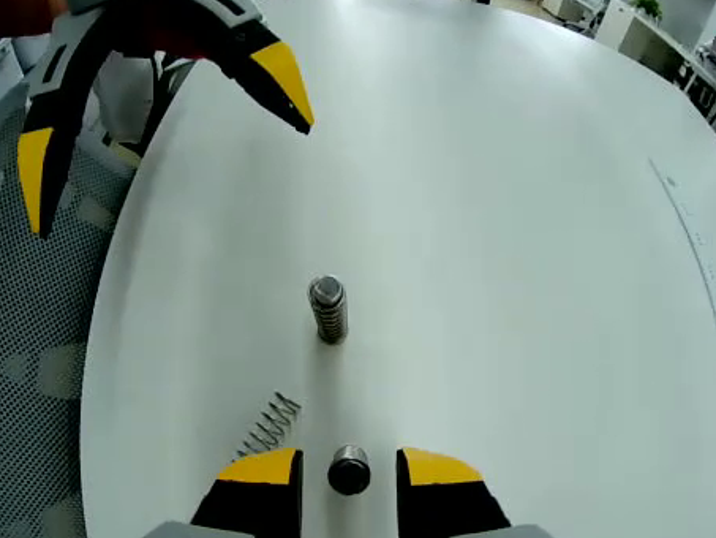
Q1. Of point (277, 241) and point (160, 466), which is a longer way from the camera?
A1. point (277, 241)

Q2. Of point (558, 333) and point (599, 187), which is a longer way from the camera?
A2. point (599, 187)

Q3. Of point (512, 132) and point (495, 443), which is a longer way from the camera?
A3. point (512, 132)

Q4. I'd like the distance from the camera to point (158, 242).
A4. 0.21 metres

